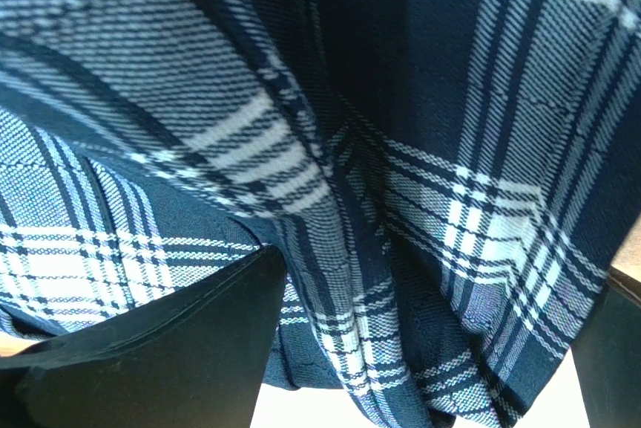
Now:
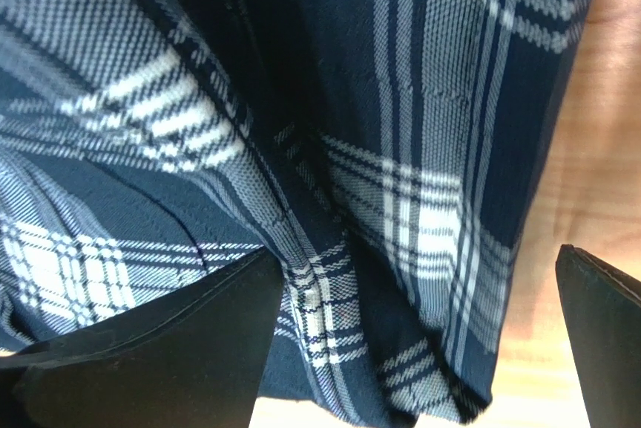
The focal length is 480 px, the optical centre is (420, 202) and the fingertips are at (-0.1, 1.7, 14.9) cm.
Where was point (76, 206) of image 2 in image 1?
[129, 194]
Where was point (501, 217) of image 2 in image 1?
[601, 233]
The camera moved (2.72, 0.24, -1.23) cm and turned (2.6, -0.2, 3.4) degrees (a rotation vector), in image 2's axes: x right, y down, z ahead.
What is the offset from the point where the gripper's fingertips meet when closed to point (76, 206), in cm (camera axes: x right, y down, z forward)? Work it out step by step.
In image 1: (129, 194)
Lens distortion: small
With the camera's turn undone = (129, 194) rotated by (-2.6, 0.2, -3.4) degrees = (132, 233)
Parallax in x = 132 - 76 = 56 px
Pixels from centre = 132 - 420 = -288 px
Depth = (focal length * move right - pixels from centre * move ahead) / parallax = (480 * 2.72 - (-288) * (-1.23)) / 56 = (1305.6 - 354.24) / 56 = 951.36 / 56 = 17.0 cm
Right of the camera ≈ -12.3 cm
Down from the camera ≈ 0.1 cm
Offset = (right, down, depth) - fingertips = (-12.3, 0.1, 17.0) - (-0.1, 1.7, 14.9) = (-12.2, -1.6, 2.1) cm
If I closed now, would that point be between the fingertips? no
